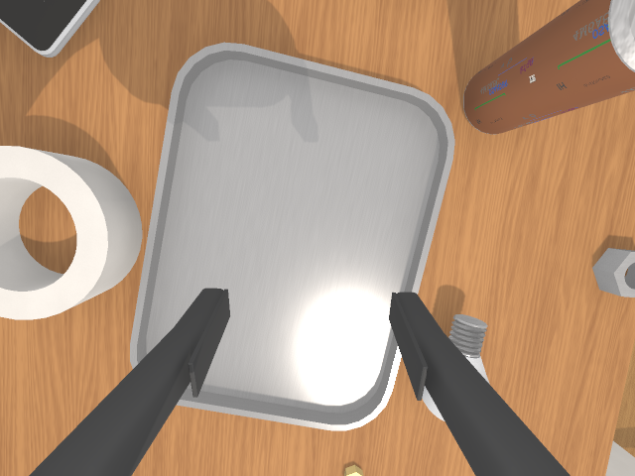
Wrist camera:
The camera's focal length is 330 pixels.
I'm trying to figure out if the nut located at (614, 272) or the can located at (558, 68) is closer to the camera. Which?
The can is nearer.

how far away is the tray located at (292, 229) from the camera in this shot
I'd estimate 26.9 cm.

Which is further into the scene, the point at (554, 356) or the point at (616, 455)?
The point at (616, 455) is the more distant one.

